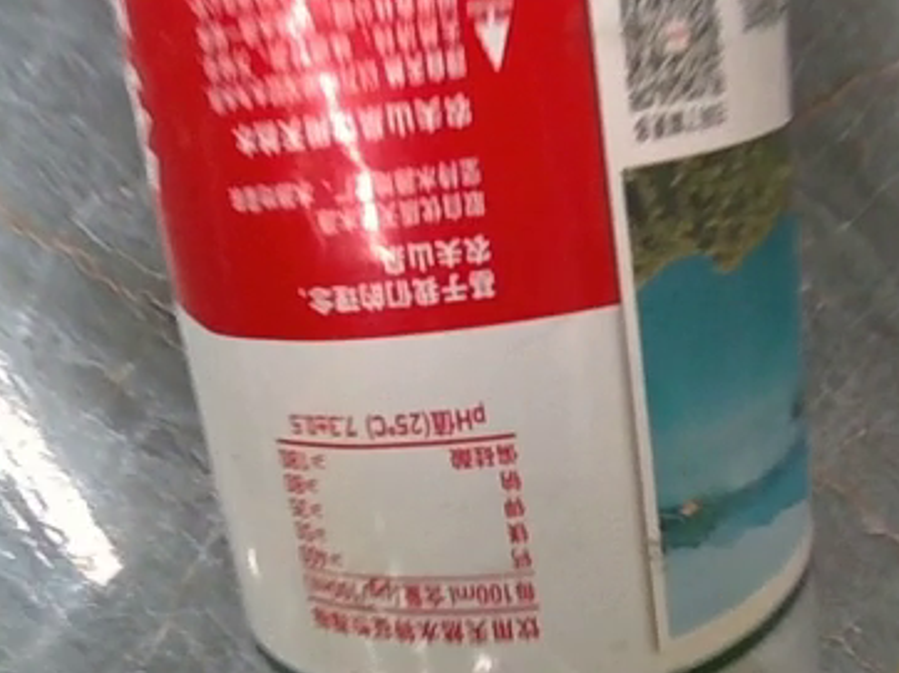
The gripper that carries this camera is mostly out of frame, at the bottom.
Centering the claw on the bottle at pixel [430, 202] means moving it 0.0 inches right and 1.8 inches up.
From the viewpoint of this photo, the bottle at pixel [430, 202] is 3.0 inches away.
